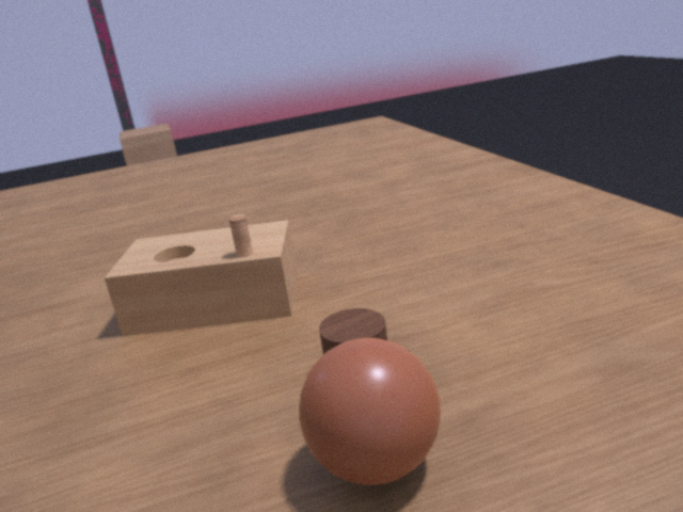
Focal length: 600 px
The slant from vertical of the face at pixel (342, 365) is 68°.
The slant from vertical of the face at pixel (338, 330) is 90°.
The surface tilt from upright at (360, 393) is 52°.
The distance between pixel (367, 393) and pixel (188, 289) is 225 millimeters.
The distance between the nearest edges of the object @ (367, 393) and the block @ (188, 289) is 138 millimeters.
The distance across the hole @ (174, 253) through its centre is 32 millimeters.
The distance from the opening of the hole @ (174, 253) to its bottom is 10 millimeters.
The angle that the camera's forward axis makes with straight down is 67°.
